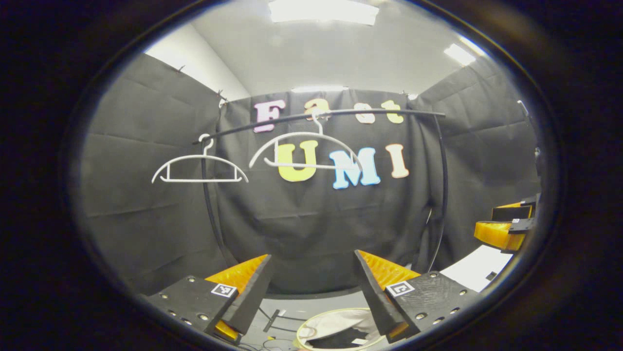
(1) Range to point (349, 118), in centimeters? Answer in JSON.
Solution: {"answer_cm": 116.5}
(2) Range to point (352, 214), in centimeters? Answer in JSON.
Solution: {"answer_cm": 114.6}
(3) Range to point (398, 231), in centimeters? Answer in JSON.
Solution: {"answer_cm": 115.6}
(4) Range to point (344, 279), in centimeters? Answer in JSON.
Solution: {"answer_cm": 112.0}
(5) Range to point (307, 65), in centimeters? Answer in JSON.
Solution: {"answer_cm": 198.1}
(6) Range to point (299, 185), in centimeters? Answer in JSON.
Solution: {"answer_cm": 116.0}
